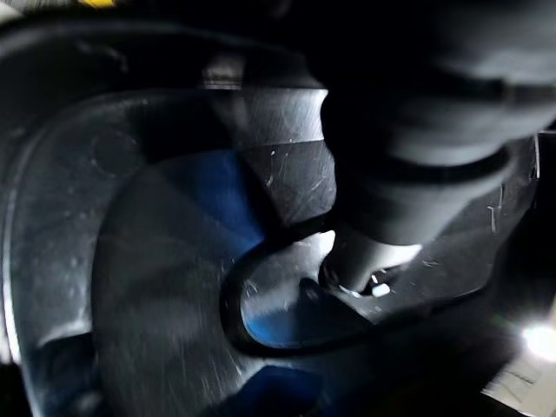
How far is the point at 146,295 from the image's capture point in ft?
0.44

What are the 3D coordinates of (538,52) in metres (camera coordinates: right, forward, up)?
(0.052, 0.054, 0.034)

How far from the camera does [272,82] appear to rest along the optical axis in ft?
0.43

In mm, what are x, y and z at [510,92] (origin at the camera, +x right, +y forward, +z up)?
(52, 61, 28)

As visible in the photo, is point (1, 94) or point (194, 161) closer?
point (1, 94)

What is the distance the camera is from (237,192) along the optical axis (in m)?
0.14

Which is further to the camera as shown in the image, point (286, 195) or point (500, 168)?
point (286, 195)

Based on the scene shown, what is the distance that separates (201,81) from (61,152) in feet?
0.23

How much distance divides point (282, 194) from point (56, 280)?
11.2 centimetres

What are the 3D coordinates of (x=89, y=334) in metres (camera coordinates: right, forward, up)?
(-0.093, 0.125, -0.056)

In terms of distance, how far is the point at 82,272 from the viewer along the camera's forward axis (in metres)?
0.12

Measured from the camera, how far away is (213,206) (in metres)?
0.14

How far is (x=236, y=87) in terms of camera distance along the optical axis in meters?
0.13

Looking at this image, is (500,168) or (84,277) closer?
(500,168)

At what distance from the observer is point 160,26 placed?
0.319 feet

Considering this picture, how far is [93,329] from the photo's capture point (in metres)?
0.13

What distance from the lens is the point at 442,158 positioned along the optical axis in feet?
0.27

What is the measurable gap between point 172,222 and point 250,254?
0.04 meters

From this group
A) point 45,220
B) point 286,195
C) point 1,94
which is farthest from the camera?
point 286,195

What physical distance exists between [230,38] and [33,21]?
0.15 metres

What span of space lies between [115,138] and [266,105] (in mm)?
74

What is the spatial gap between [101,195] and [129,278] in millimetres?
41

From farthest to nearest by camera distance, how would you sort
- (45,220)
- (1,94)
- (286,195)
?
(286,195), (45,220), (1,94)
